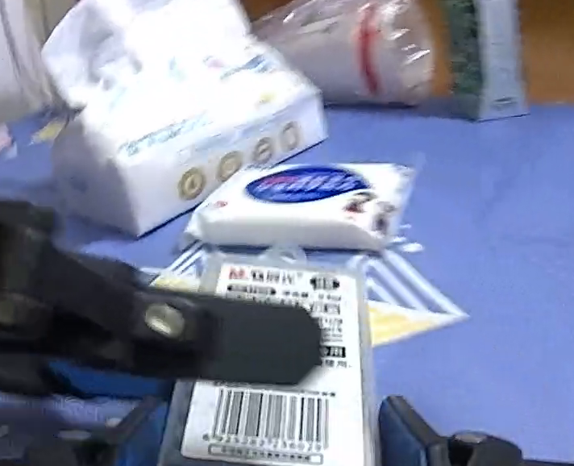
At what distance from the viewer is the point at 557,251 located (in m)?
0.222

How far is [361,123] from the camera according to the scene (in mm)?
406

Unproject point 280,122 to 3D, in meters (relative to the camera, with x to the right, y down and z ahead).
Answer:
(-0.003, -0.063, 0.335)

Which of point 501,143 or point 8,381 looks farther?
point 501,143

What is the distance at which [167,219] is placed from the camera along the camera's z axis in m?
0.295

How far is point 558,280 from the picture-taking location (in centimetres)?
20.5

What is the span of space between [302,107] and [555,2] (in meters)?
0.246

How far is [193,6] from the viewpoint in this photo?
33.8cm

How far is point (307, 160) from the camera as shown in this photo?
0.358 m

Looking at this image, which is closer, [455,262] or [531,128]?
[455,262]

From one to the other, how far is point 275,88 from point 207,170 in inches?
2.83

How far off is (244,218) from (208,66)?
12.3 cm

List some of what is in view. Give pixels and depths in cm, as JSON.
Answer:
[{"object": "barcode label", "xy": [269, 419], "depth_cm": 11.5}, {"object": "crumpled plastic bottle", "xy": [359, 27], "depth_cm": 41.9}, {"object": "drink carton", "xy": [484, 25], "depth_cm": 36.0}, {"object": "white wet-wipe pack", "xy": [309, 206], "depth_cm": 25.6}, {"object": "blue tablecloth", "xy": [567, 394], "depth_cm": 15.7}, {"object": "large tissue pack", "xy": [173, 106], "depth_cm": 30.7}]

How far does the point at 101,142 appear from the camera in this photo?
0.914 ft

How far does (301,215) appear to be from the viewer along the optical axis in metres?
0.249

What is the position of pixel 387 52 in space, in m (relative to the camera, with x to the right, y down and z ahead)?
(0.071, -0.129, 0.411)

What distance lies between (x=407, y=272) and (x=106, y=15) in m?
0.197

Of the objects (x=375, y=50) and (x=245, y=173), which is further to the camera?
(x=375, y=50)
